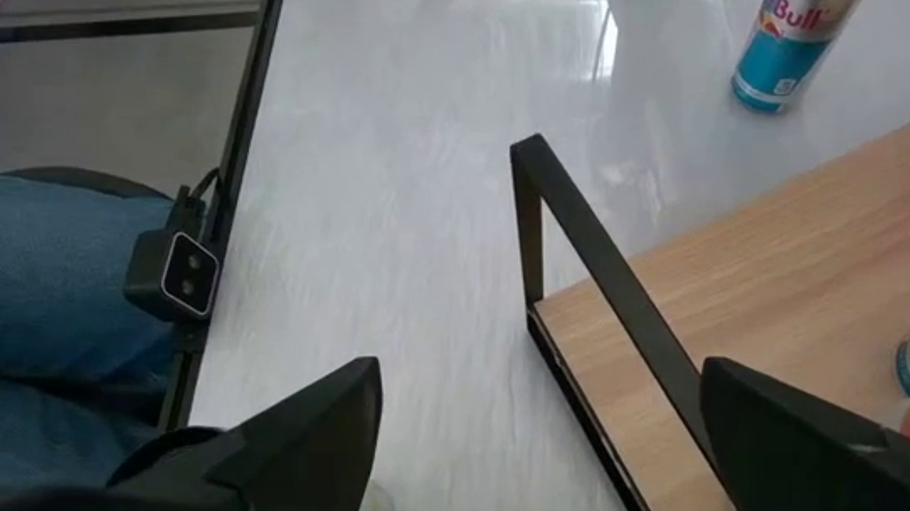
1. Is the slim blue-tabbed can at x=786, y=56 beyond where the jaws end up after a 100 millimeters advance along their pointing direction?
yes
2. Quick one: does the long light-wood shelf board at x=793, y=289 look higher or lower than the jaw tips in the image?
higher
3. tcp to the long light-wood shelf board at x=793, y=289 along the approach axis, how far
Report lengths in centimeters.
about 17.4 centimeters
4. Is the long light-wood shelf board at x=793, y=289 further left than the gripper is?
no
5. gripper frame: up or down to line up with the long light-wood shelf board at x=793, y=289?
down
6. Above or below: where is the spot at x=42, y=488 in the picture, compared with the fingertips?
below
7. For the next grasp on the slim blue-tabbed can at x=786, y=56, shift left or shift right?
right
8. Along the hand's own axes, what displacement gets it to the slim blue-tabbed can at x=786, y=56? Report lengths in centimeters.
right 17.9 centimeters; up 7.8 centimeters; forward 29.0 centimeters
